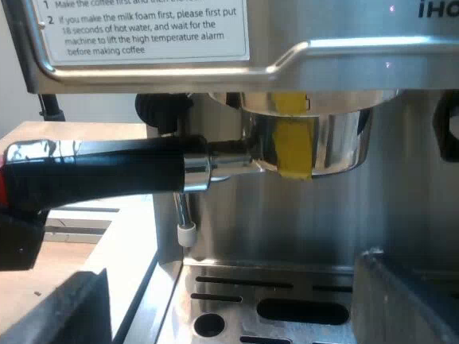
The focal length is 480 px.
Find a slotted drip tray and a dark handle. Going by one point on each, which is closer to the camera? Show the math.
Slotted drip tray: at (253, 317), depth: about 30.2 cm
Dark handle: at (46, 180), depth: about 19.6 cm
Depths: 19.6 < 30.2
Closer: dark handle
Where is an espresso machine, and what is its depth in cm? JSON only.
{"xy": [302, 160], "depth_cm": 21.5}
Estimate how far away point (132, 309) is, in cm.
32.5
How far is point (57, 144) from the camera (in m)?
0.213
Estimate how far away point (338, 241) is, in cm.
32.2
